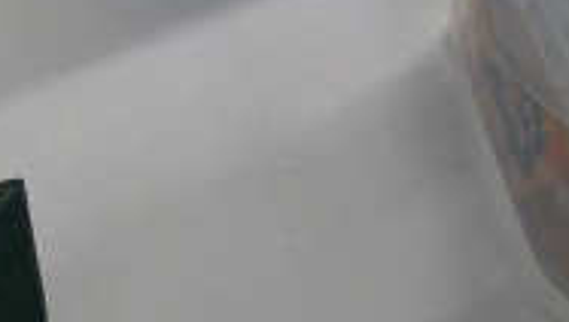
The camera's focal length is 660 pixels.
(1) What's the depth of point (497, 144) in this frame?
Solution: 16.6 centimeters from the camera.
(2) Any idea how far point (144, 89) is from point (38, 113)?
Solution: About 2.9 centimeters.
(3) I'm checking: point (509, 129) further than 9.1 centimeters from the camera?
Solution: yes
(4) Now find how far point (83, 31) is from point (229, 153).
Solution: Roughly 6.6 centimeters in a straight line.
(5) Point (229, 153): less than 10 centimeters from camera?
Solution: no
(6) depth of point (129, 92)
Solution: About 18.7 centimeters.
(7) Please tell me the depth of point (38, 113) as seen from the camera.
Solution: It's roughly 18.3 centimeters from the lens.
